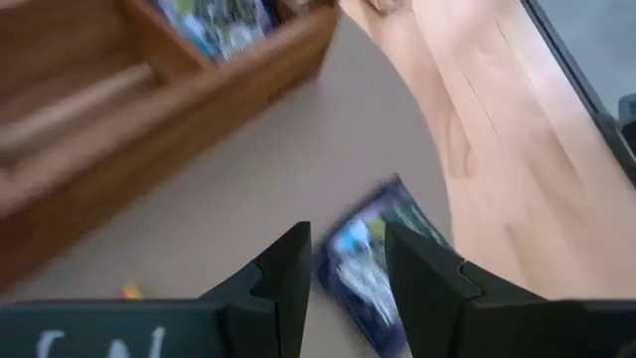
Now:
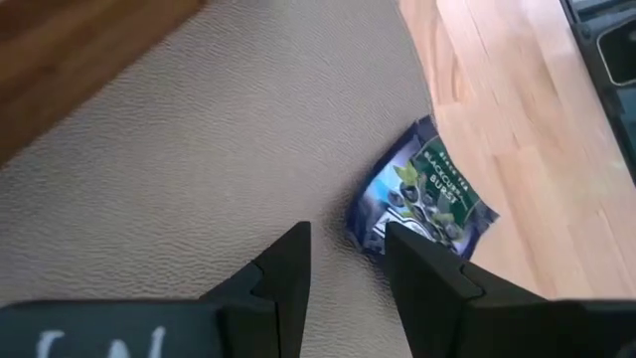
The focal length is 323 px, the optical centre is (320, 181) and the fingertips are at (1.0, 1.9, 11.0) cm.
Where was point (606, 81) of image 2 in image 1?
[632, 162]
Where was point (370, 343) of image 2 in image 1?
out of view
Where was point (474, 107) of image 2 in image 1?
[487, 183]
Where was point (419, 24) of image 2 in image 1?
[435, 114]
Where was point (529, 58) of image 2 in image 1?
[546, 144]
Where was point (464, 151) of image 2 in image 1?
[474, 219]
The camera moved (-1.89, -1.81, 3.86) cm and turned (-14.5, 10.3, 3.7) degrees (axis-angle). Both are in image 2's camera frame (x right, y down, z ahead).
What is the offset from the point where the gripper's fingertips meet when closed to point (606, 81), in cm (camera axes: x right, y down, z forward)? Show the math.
Match in image 1: (632, 162)
Lens distortion: small
With the camera's turn undone = (632, 162) rotated by (14.5, -10.3, -3.7) degrees = (543, 69)
Disparity in x = 543 − 606 = -63 px
Pixels from centre = 543 − 320 = 223 px
Depth = (focal length × move right − pixels from centre × move ahead) / disparity = (323 × (-1.89) − 223 × 3.86) / (-63) = (-610.47 − 860.78) / (-63) = -1471.25 / (-63) = 23.4 cm
Right of the camera ≈ 21.0 cm
Down from the camera ≈ -7.4 cm
Offset = (right, down, depth) − fingertips = (21.0, -7.4, 23.4) − (1.0, 1.9, 11.0) = (20.0, -9.3, 12.4) cm
If I closed now, would that point be between the fingertips? no
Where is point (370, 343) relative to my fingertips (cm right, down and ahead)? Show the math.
Match in image 1: out of view, so can't triangulate
Estimated depth ≈ 12.3 cm
Right of the camera = (x − centre x) × depth / focal length = (370 − 320) × 12.3 / 323 = 1.9 cm
Down from the camera = (y − centre y) × depth / focal length = (343 − 181) × 12.3 / 323 = 6.2 cm
Offset = (right, down, depth) − fingertips = (1.9, 6.2, 12.3) − (1.0, 1.9, 11.0) = (0.9, 4.3, 1.3) cm
If I closed now, would that point be between the fingertips? no
